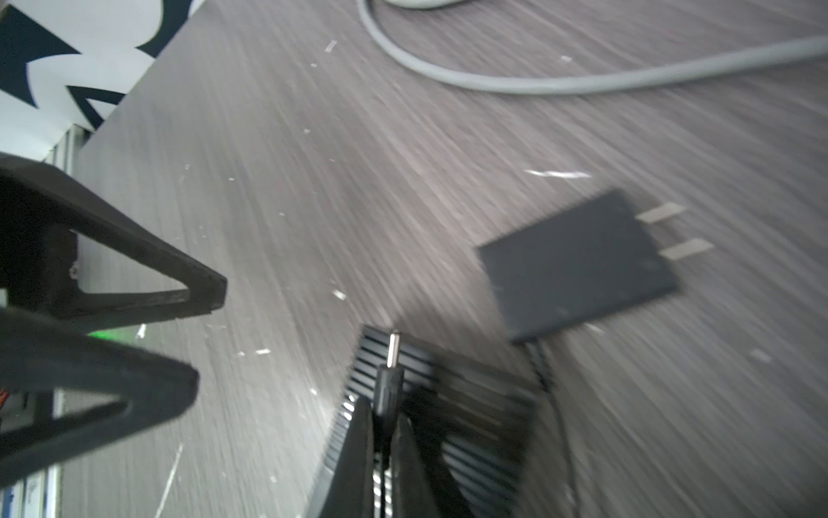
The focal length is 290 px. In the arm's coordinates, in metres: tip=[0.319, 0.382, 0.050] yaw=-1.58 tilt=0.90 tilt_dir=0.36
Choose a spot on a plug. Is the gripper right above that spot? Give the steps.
Plug: pixel (388, 372)
Spot straight below the gripper: (393, 426)
Gap right in the picture ~ 0.007 m
Gap up in the picture ~ 0.016 m
Picture right, in the arm's axes = (cos(yaw), sin(yaw)) = (cos(-1.58), sin(-1.58)) = (-0.009, -1.000)
Picture up, in the arm's axes = (-sin(yaw), cos(yaw)) = (1.000, -0.009)
Move = gap right * picture right + gap up * picture up = 0.007 * (-0.009, -1.000) + 0.016 * (1.000, -0.009) = (0.016, -0.007) m
Goal = tip + move = (0.319, 0.382) + (0.016, -0.007) = (0.335, 0.375) m
Length of the move = sqrt(0.016**2 + (-0.007)**2) = 0.017 m
Lined up (within 0.02 m)? 0.017 < 0.02, so yes
